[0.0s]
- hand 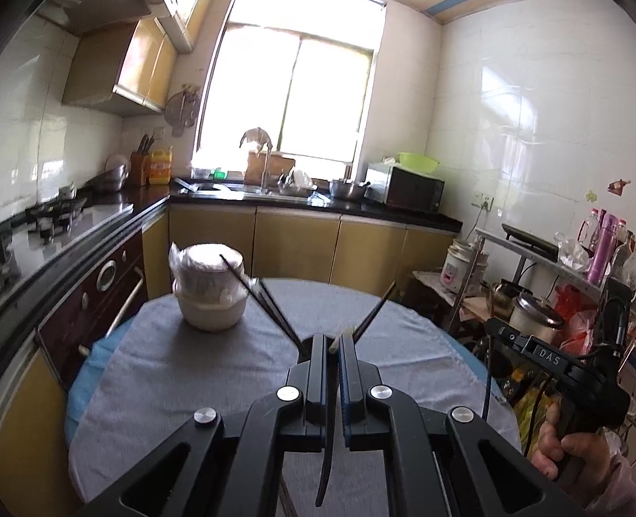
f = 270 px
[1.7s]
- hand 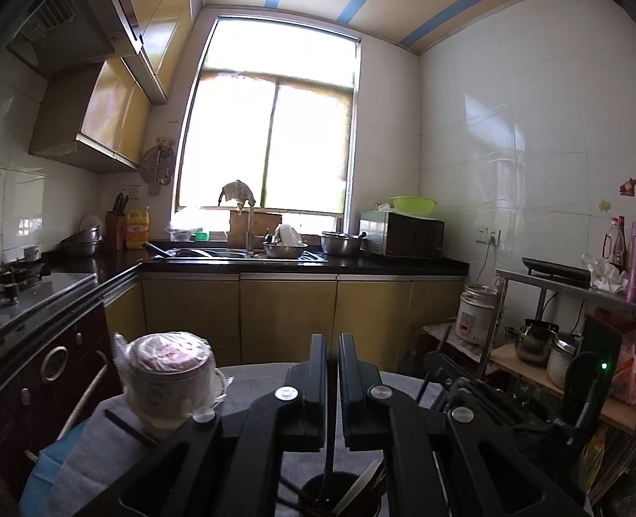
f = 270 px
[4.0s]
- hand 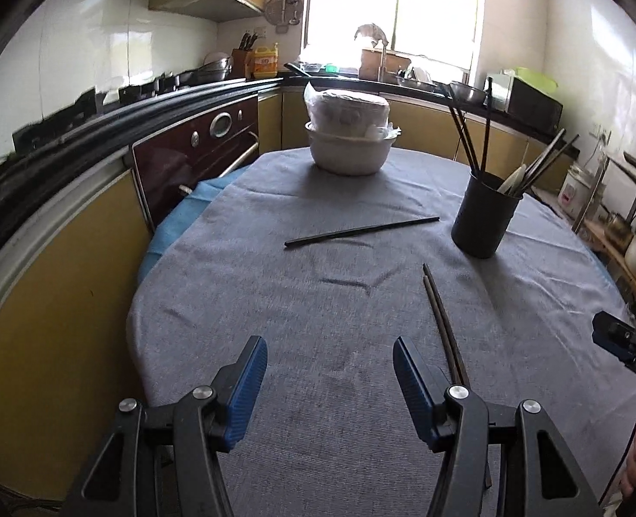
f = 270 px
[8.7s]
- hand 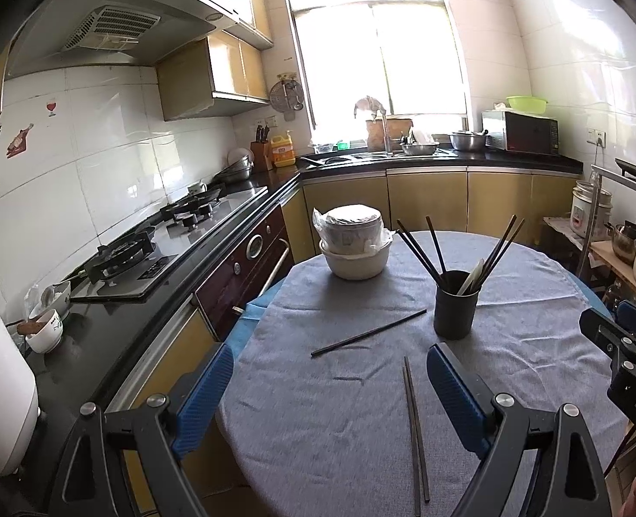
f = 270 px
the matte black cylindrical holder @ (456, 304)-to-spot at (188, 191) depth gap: 0.87 metres
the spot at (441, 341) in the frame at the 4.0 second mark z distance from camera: 0.22 metres
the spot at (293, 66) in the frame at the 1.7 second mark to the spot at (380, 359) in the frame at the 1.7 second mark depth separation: 0.23 metres
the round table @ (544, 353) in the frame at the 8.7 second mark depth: 0.32 metres
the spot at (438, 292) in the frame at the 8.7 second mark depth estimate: 0.41 metres
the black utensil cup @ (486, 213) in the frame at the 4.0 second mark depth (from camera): 0.28 metres
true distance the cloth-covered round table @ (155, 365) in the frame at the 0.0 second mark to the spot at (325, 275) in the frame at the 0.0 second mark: 1.10 metres
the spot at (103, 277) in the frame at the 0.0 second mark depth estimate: 0.48 metres
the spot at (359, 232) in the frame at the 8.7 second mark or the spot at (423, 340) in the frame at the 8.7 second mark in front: the spot at (423, 340) in the frame at the 8.7 second mark
